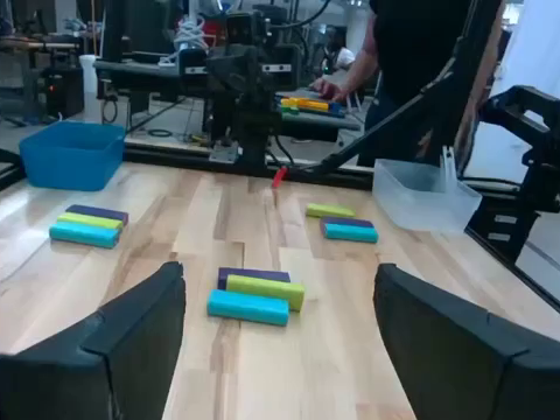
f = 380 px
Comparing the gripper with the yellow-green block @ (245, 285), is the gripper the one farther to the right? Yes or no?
Yes.
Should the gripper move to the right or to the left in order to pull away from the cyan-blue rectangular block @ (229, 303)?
Right.
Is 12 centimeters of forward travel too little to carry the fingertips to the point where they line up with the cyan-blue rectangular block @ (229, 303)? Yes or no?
Yes.
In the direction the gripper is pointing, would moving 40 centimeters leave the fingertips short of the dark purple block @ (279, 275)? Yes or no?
No.
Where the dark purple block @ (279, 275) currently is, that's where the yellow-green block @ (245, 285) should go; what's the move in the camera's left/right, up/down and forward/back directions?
Right by 3.5 centimeters, up by 0.5 centimeters, forward by 2.8 centimeters.
